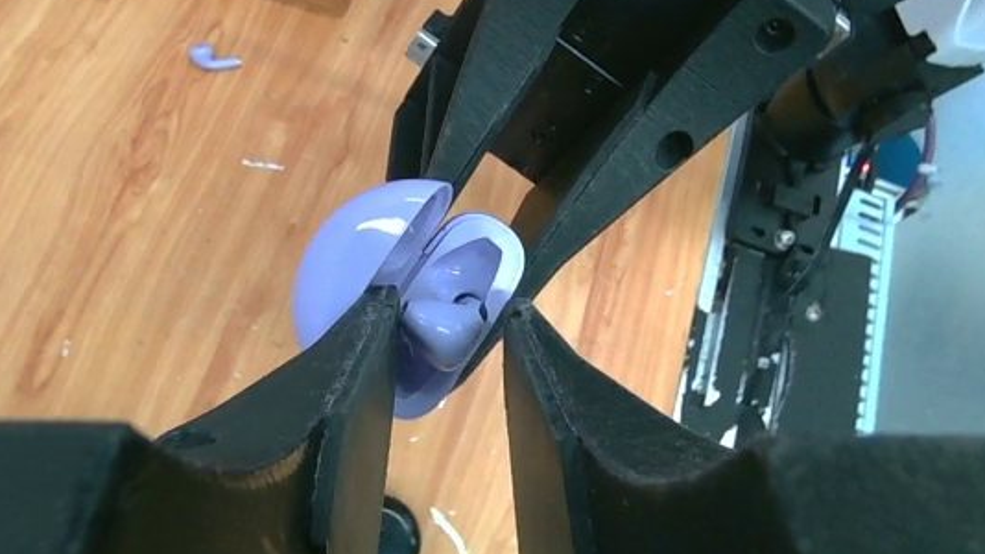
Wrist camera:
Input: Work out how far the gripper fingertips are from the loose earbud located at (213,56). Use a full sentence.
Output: Distance from the claw tips to the loose earbud located at (213,56) is estimated at 39.0 centimetres.
